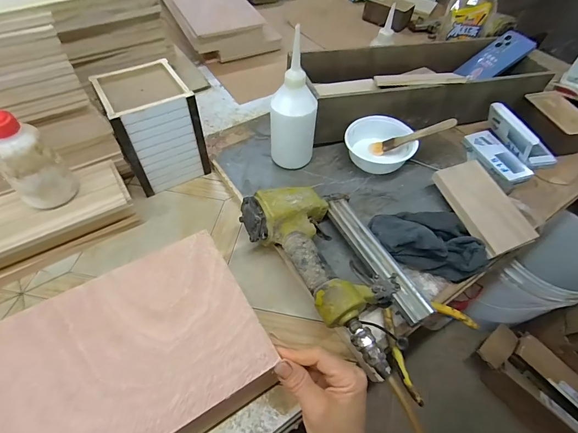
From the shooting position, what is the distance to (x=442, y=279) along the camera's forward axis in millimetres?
443

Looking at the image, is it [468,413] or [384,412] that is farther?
[468,413]

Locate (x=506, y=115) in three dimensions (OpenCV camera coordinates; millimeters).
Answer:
(394, -183, 578)

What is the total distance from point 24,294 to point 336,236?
0.411 metres

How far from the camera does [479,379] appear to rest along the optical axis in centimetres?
100.7

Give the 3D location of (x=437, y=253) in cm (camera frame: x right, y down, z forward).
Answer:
(19.7, 4.9, 42.5)

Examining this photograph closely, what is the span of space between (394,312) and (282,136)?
1.006 ft

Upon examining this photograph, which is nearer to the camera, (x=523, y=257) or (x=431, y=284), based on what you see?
(x=431, y=284)

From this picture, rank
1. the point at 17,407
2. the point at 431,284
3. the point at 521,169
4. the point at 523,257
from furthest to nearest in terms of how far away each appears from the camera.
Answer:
1. the point at 523,257
2. the point at 521,169
3. the point at 431,284
4. the point at 17,407

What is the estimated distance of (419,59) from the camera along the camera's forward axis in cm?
67.4

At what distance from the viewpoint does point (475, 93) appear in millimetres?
589

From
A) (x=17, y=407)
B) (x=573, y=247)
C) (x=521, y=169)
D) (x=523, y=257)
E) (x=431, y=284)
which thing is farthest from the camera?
(x=523, y=257)

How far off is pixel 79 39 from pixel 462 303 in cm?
104.1

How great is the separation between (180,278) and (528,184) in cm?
58.7

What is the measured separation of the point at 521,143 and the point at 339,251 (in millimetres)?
392

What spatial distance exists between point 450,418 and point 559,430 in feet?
0.946

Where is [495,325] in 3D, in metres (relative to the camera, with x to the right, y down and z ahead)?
(0.632, 0.334, 0.980)

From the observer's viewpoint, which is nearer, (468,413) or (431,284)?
(431,284)

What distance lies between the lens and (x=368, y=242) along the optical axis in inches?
17.14

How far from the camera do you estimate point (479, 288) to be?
2.860 ft

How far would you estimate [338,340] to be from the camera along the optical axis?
0.382 meters

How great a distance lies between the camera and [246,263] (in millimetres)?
441

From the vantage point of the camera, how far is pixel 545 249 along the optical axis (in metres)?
0.948
